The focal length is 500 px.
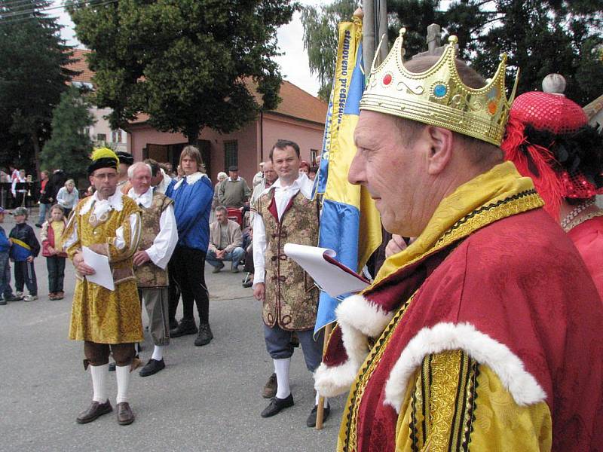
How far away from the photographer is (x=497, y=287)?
86 cm

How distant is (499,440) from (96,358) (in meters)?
3.54

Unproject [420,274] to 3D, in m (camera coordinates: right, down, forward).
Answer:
(0.27, 0.11, 1.10)

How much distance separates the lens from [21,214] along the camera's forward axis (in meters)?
7.64

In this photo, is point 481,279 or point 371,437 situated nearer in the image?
point 481,279

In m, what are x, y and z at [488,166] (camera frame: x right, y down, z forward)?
(0.42, -0.13, 1.12)

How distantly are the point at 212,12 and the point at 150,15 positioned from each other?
2349 millimetres

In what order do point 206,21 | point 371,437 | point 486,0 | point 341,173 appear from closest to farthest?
point 371,437 < point 341,173 < point 486,0 < point 206,21

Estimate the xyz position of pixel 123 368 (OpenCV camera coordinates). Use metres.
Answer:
(-1.36, 1.08, 3.78)

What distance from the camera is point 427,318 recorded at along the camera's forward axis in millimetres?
910

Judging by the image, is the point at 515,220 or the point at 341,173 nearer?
the point at 515,220

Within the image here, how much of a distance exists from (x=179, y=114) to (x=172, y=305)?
16412 millimetres

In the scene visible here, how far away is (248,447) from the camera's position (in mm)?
3297

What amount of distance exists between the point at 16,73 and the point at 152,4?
1441 cm

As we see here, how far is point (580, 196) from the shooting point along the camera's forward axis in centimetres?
190

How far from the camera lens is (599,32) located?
8.95 m

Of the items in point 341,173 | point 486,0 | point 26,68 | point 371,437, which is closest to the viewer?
point 371,437

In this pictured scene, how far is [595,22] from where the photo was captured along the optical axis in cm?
895

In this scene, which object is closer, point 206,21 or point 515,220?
point 515,220

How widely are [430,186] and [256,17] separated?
21.0 m

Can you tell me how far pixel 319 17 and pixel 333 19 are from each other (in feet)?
2.89

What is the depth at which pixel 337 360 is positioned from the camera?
1312mm

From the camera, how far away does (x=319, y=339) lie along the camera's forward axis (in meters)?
3.74
